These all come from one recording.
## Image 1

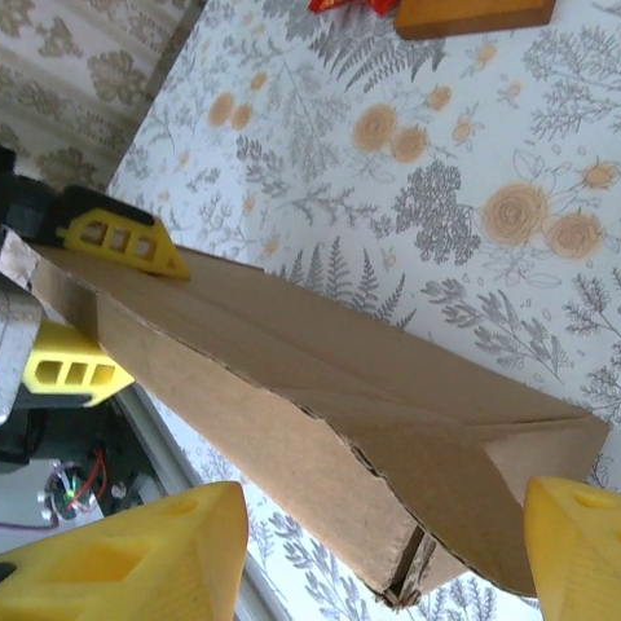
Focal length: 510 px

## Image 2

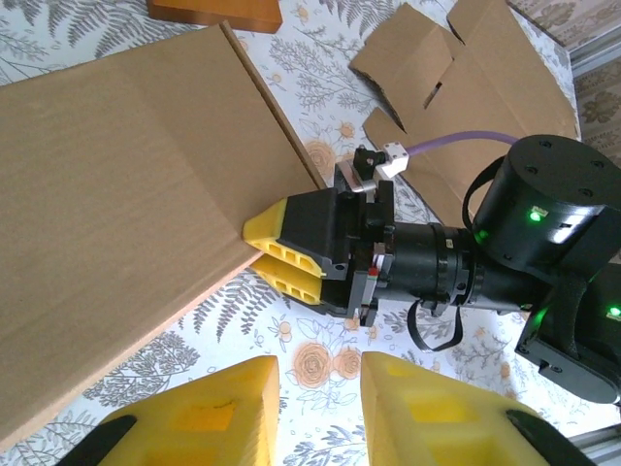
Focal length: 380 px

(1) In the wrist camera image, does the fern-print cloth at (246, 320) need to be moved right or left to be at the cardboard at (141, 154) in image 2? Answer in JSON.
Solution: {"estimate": "left"}
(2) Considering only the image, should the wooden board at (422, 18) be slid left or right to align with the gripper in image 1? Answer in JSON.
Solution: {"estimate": "left"}
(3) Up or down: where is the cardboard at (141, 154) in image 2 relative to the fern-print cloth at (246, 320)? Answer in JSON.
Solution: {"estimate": "up"}
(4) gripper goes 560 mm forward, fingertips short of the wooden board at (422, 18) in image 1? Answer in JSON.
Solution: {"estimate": false}
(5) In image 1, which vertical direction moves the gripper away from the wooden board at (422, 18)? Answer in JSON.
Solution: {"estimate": "down"}
